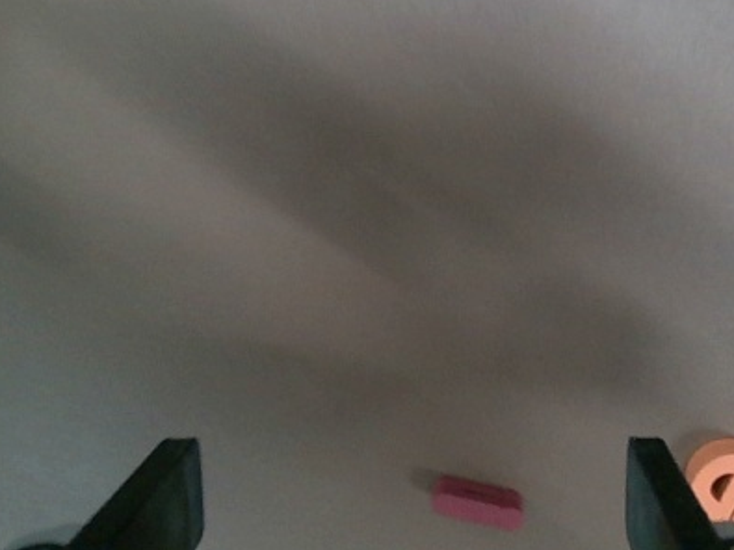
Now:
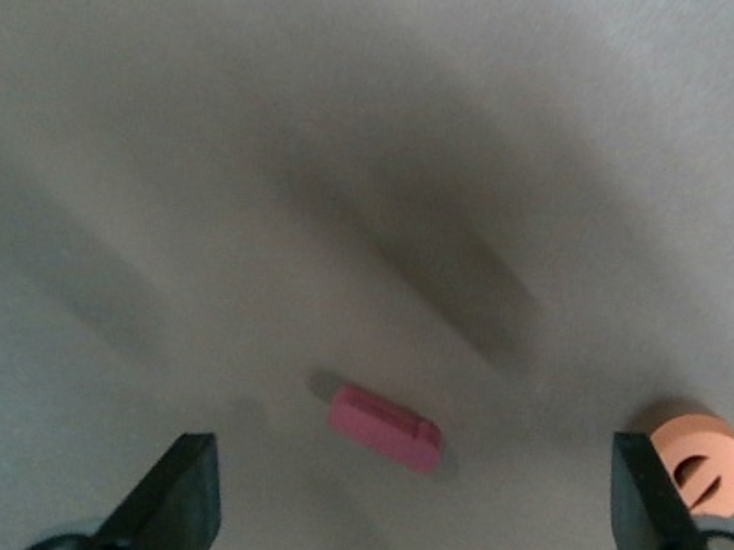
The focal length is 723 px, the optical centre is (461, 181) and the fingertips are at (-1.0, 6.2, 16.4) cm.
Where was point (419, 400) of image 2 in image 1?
[501, 474]
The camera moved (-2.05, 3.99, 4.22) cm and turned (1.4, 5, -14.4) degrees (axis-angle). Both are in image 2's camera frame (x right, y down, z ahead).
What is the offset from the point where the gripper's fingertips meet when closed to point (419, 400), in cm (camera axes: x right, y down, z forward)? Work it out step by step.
Same point in image 1: (501, 474)
Lens distortion: small
With the camera's turn undone = (501, 474) rotated by (-1.4, -5, 14.4) degrees = (361, 488)
Parallax in y = 488 − 400 = 88 px
Pixels from centre = 488 − 181 = 307 px
Depth = (focal length × move down − pixels from centre × move ahead) ÷ parallax = (723 × 3.99 − 307 × 4.22) ÷ 88 = (2884.77 − 1295.54) ÷ 88 = 1589.23 ÷ 88 = 18.1 cm
Right of the camera = (x − centre x) × depth ÷ focal length = (419 − 461) × 18.1 ÷ 723 = -1.1 cm
Down from the camera = (y − centre y) × depth ÷ focal length = (400 − 181) × 18.1 ÷ 723 = 5.5 cm
From the fingertips = (right, down, depth) − fingertips = (-1.1, 5.5, 18.1) − (-1.0, 6.2, 16.4) = (-0.1, -0.7, 1.7) cm
Between the fingers? no
